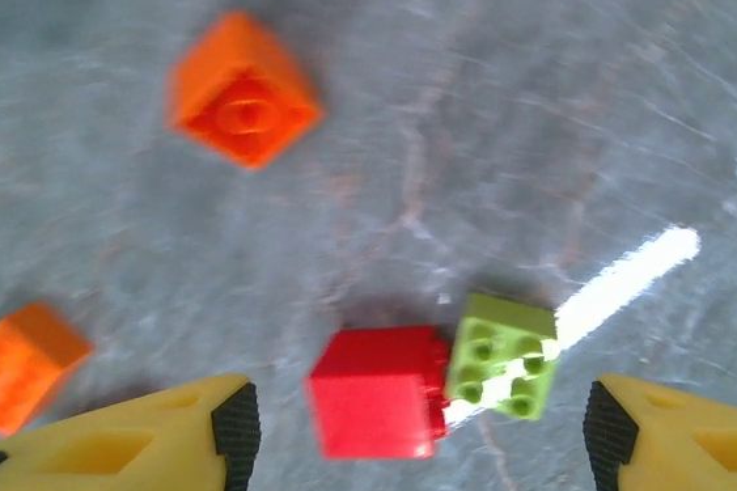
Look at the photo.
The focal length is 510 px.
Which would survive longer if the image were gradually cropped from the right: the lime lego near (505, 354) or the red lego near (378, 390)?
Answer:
the red lego
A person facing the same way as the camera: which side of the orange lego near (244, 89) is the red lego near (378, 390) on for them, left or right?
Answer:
right
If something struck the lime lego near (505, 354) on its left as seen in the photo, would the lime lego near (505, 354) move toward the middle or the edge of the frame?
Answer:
the edge
